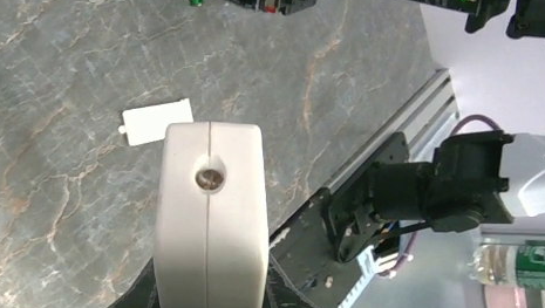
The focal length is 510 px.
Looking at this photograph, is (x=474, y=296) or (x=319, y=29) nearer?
(x=319, y=29)

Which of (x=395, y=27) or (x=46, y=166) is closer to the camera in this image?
(x=46, y=166)

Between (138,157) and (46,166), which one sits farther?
(138,157)

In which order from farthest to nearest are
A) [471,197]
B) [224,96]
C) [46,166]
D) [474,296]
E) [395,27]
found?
1. [474,296]
2. [395,27]
3. [471,197]
4. [224,96]
5. [46,166]

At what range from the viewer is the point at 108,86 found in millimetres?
325

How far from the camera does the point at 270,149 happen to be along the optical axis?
45.3 centimetres

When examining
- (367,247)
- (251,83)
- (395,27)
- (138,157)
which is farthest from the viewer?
(395,27)

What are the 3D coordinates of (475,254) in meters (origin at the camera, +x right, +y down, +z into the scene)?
(0.321, 0.162, 0.834)

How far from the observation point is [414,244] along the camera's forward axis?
661 millimetres

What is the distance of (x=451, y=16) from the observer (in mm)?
750

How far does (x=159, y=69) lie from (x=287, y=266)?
20.9 cm

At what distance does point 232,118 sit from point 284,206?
0.323 feet

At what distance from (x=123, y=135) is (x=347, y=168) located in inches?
11.23

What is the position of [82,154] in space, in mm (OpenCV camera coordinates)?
(-118, 0, 305)

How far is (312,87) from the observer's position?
1.678ft

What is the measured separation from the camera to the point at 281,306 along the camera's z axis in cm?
9.5

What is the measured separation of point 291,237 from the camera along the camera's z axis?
0.463 metres

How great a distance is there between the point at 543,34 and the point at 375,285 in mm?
369

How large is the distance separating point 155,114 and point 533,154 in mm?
321

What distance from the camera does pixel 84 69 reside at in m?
0.312

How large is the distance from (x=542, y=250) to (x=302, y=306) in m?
0.801

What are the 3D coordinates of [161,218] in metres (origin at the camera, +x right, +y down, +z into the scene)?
(-0.021, 0.012, 0.092)

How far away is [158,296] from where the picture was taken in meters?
0.097
